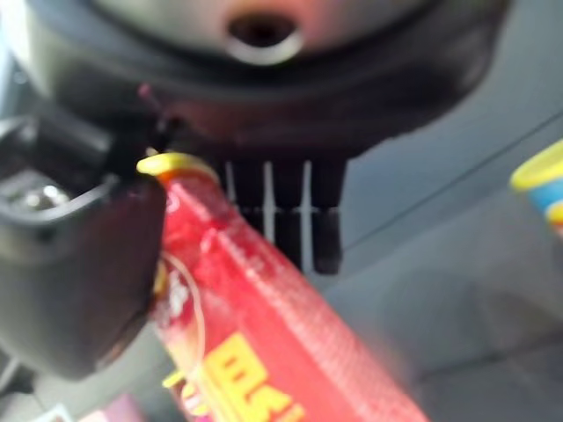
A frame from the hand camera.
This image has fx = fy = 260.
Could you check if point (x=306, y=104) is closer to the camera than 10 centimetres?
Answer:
Yes
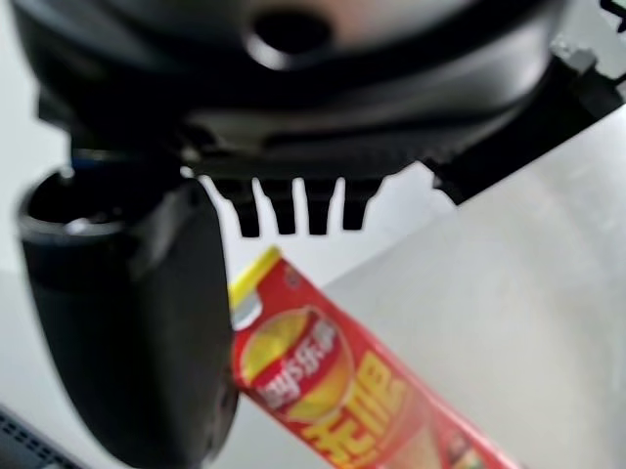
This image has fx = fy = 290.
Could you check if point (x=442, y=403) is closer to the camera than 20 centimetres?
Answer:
Yes
